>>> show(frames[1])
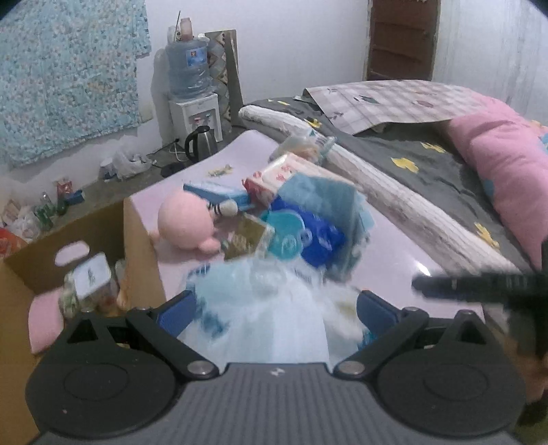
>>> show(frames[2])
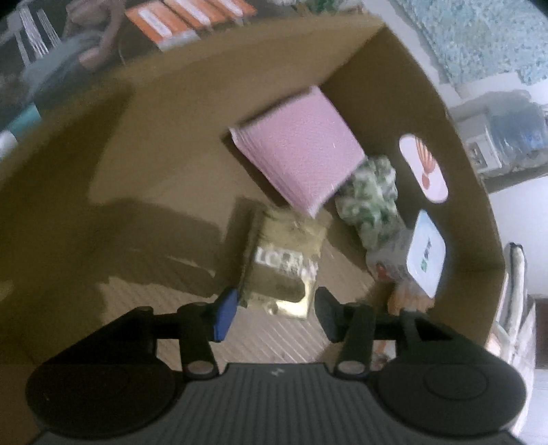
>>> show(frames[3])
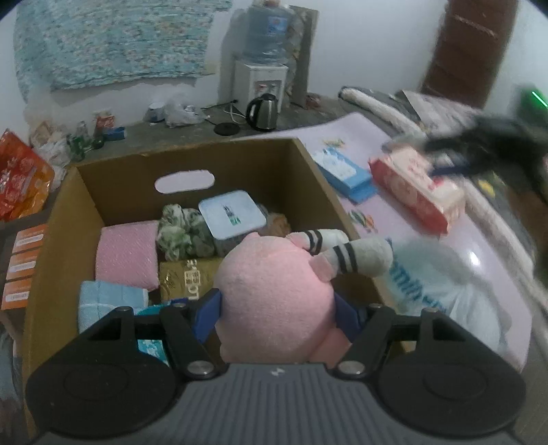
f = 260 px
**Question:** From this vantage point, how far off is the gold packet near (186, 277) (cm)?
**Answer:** 25.9 centimetres.

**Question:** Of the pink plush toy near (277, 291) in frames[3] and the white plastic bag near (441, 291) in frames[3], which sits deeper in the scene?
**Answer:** The white plastic bag.

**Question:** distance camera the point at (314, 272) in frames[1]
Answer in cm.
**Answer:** 31.9 centimetres.

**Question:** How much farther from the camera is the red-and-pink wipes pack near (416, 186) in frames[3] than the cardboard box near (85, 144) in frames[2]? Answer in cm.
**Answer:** 32.5 centimetres.

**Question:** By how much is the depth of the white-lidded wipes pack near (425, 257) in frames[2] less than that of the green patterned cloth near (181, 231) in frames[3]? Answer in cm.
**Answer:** 9.0 centimetres.

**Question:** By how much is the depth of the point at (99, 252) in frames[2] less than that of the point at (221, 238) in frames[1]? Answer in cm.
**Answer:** 26.9 centimetres.

